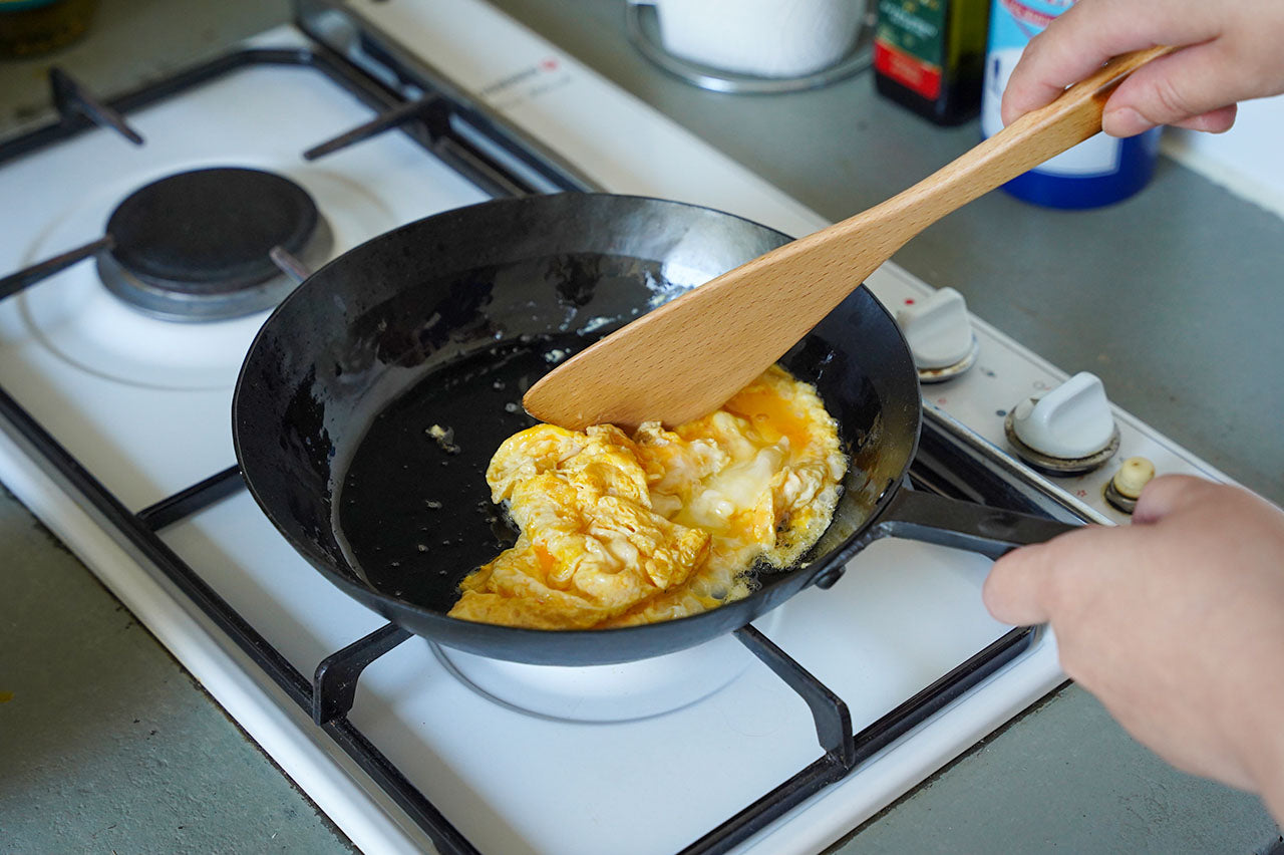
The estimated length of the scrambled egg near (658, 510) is 6 in.
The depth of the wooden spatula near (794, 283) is 26 in.
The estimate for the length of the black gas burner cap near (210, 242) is 4 in.
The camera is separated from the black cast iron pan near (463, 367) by 29 in.
